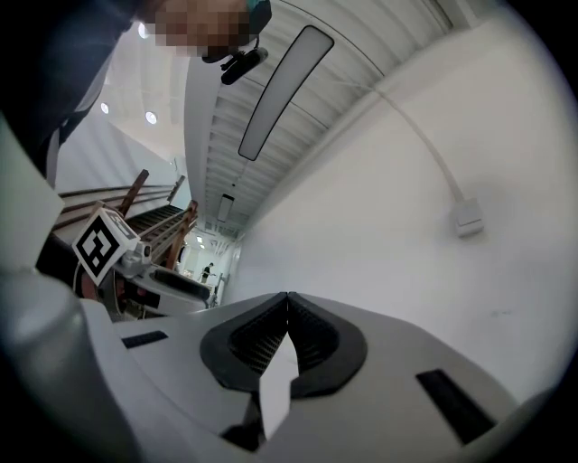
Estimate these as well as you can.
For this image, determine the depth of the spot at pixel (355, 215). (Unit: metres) 0.603 m from the camera.
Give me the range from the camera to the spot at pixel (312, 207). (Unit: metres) Close to 0.968 m.
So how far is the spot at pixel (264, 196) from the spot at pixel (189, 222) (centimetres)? Around 158.8 cm.
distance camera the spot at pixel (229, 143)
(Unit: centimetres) About 146.4 cm.
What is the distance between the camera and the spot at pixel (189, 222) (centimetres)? 236.5 cm or so.
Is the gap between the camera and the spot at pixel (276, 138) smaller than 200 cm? yes
